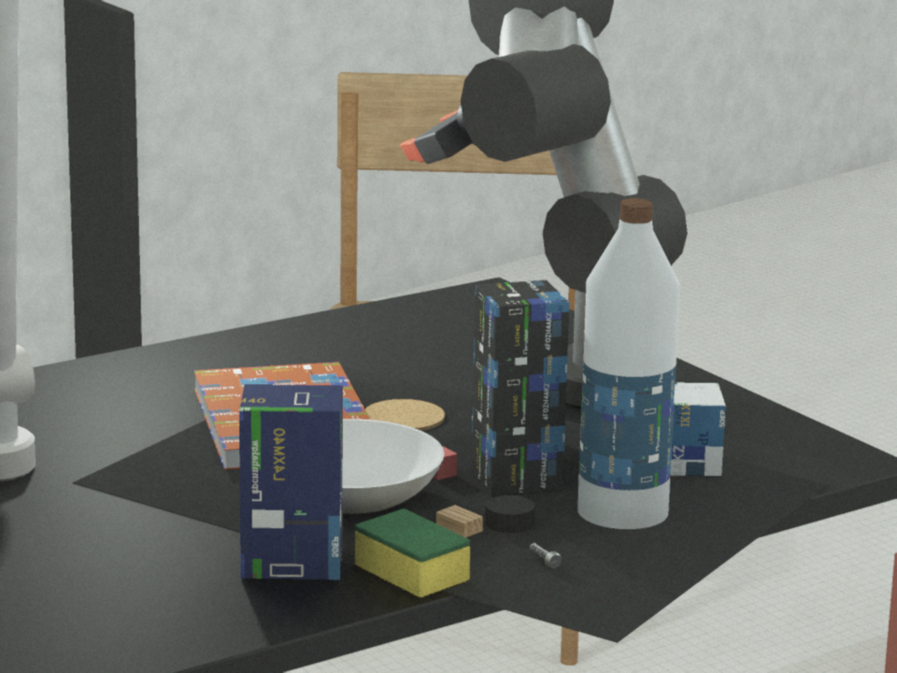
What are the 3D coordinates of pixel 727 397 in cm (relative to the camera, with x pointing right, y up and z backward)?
(30.6, -6.7, -269.7)

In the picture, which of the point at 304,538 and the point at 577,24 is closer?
the point at 304,538

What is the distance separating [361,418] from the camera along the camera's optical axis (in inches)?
100.59

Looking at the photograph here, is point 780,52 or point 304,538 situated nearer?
point 304,538

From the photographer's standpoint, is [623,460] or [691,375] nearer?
[623,460]

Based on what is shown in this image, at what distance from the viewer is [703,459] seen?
8.114ft

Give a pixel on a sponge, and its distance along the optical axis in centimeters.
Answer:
(412, 552), 219.0 centimeters

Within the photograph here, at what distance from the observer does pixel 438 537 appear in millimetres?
2221

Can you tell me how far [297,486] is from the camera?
7.213 feet

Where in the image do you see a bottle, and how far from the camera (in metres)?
(629, 378), 2.300 metres

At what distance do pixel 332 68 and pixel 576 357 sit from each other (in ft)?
9.010

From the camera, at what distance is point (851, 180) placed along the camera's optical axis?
21.739ft

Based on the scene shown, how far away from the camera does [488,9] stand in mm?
2628

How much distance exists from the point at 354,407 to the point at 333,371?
111mm

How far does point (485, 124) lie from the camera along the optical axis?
8.330 ft

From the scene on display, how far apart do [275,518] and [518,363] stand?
0.313 meters

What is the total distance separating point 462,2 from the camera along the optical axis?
555.0 cm

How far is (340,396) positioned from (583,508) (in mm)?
300

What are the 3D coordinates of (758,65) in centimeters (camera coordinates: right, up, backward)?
(79.7, 69.6, -632.9)
